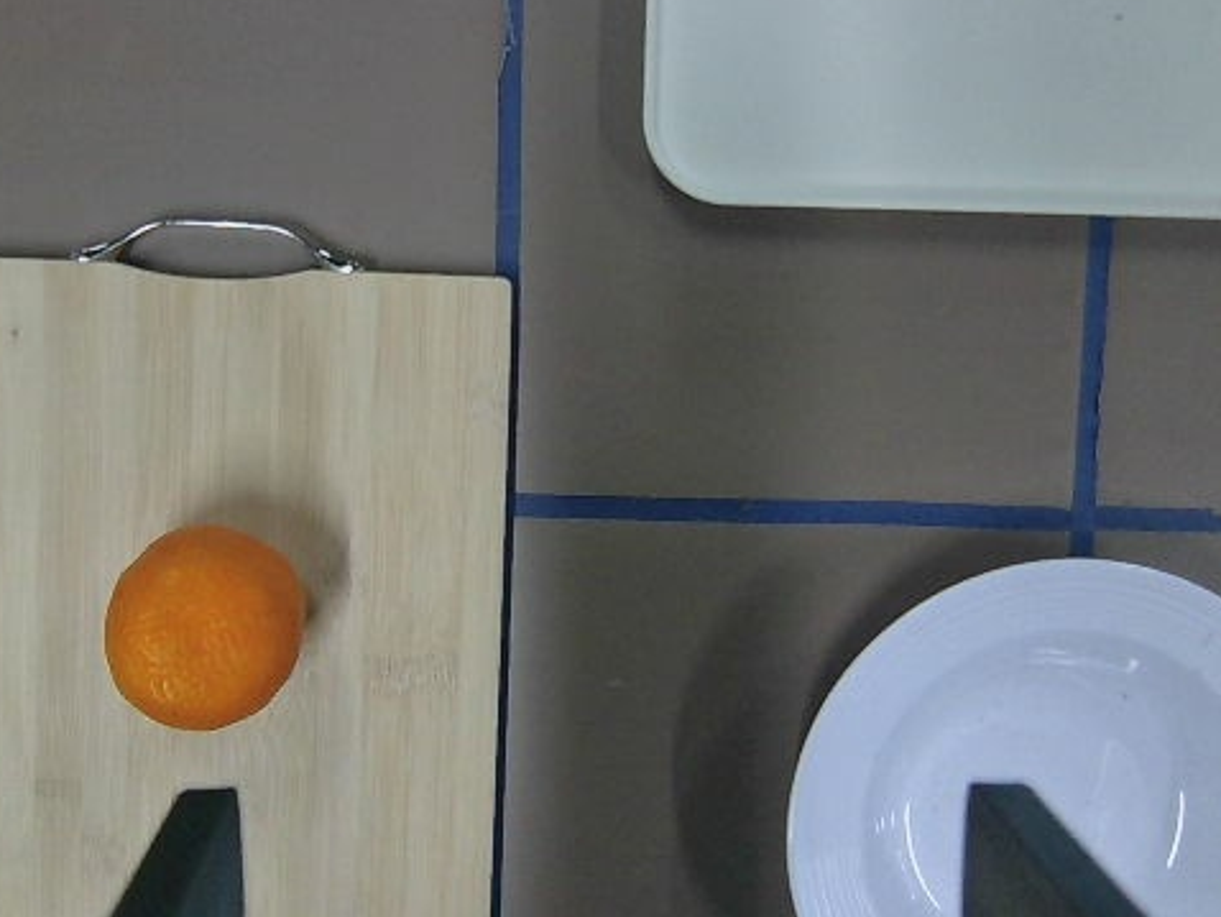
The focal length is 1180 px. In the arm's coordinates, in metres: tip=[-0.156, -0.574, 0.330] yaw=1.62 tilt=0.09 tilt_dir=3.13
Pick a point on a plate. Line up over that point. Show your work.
Plate: pixel (1102, 683)
Going straight down, the gripper lands at: (533, 513)
Offset right in the image ≈ 0.231 m
Offset up in the image ≈ -0.074 m
Image right, in the arm's axes = (cos(yaw), sin(yaw)) = (cos(1.62), sin(1.62)) = (-0.049, 0.999)
Image up, in the arm's axes = (-sin(yaw), cos(yaw)) = (-0.999, -0.049)
Move = offset right × image right + offset up × image up = 0.231 × (-0.049, 0.999) + (-0.074) × (-0.999, -0.049) = (0.063, 0.234) m
Target = tip + move = (-0.156, -0.574) + (0.063, 0.234) = (-0.093, -0.340) m
Length of the move = √(0.063² + 0.234²) = 0.242 m
Lined up before the move (within 0.02 m)? 0.242 ≥ 0.02, so no
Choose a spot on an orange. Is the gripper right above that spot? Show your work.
Orange: pixel (205, 611)
Going straight down, the gripper lands at: (533, 513)
Offset right in the image ≈ -0.117 m
Offset up in the image ≈ -0.022 m
Image right, in the arm's axes = (cos(yaw), sin(yaw)) = (cos(1.62), sin(1.62)) = (-0.049, 0.999)
Image up, in the arm's axes = (-sin(yaw), cos(yaw)) = (-0.999, -0.049)
Move = offset right × image right + offset up × image up = -0.117 × (-0.049, 0.999) + (-0.022) × (-0.999, -0.049) = (0.028, -0.116) m
Target = tip + move = (-0.156, -0.574) + (0.028, -0.116) = (-0.128, -0.690) m
Length of the move = √(0.028² + (-0.116)²) = 0.119 m
Lined up (within 0.02 m)? 0.119 ≥ 0.02, so no
